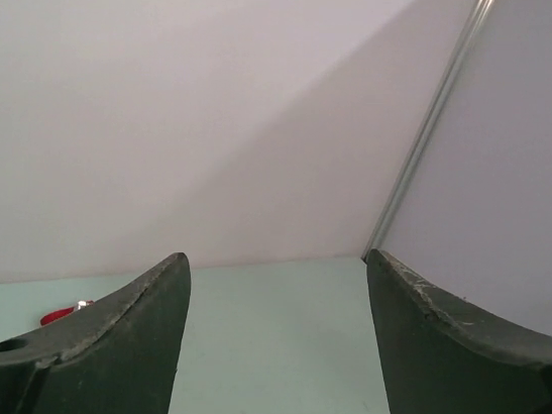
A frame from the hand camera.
How far off is pixel <464, 205> from whoever took this picture, in cm? Digits only.
Answer:
104.1
How far off is pixel <280, 153> from whoever took this picture, in cm? Digits only.
Answer:
96.2
How far off is pixel <246, 243> from whoever took this picture, in cm? Digits only.
Answer:
106.3
How far off is pixel <248, 204> from whoever took this picture, in cm? Digits only.
Answer:
99.8
How far off is pixel <114, 194> from whoever took this picture, in cm? Digits only.
Answer:
84.0
How far off is pixel <320, 122> from whoever took this picture, in cm? Digits only.
Answer:
96.5
What's the distance from my viewpoint to pixel <81, 133>, in cm? Digits only.
Answer:
75.1
